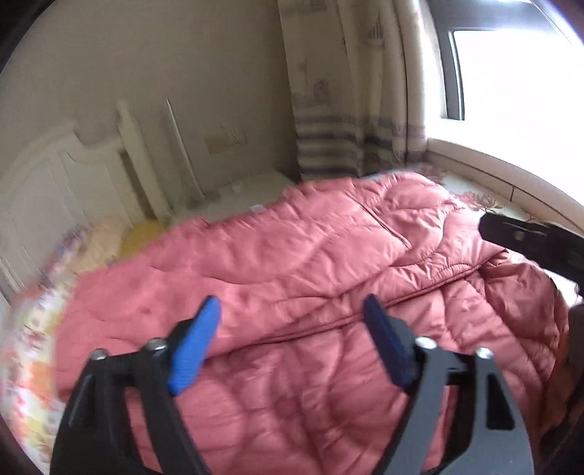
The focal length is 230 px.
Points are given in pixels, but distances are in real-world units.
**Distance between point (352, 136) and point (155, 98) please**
81.3 centimetres

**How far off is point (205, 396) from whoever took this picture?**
12.2 centimetres

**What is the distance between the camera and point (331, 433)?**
9.1 centimetres

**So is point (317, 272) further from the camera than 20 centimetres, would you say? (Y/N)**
N

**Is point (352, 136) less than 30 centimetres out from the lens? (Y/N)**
N

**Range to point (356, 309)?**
14.7 centimetres

